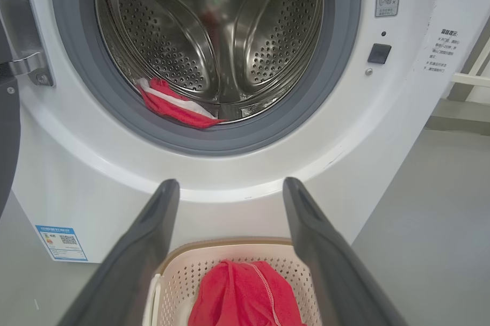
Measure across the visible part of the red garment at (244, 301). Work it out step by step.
Actual size: about 16.9 cm
Opposite edges: (195, 301), (296, 301)
Size in pixels = 296 - 195 = 101 px
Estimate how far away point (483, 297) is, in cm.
57.3
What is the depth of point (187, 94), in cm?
42.0
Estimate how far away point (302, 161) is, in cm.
39.3
